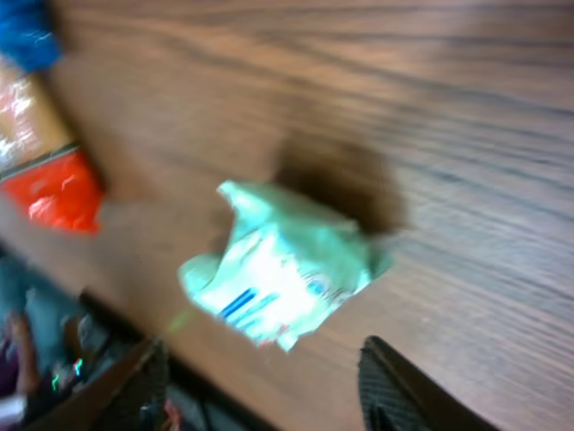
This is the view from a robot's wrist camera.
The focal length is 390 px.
The spot at pixel [478, 299] or the spot at pixel [521, 132], farther from camera? Tell me briefly.
Probably the spot at pixel [478, 299].
Could you estimate how far the spot at pixel [297, 144] is from the camera in cm? Tell me briefly.
The depth is 17 cm.
Taking depth into account, what's the distance between the spot at pixel [297, 144] and the spot at pixel [499, 317] in cm? Tell me briefly.
My estimate is 11 cm.
Which of the spot at pixel [455, 48] or the spot at pixel [499, 317] is the shorter distance from the camera? Tell me briefly.
The spot at pixel [455, 48] is closer to the camera.
Distance from camera to the spot at pixel [269, 119]: does it exceed 7.3 cm?
Yes.
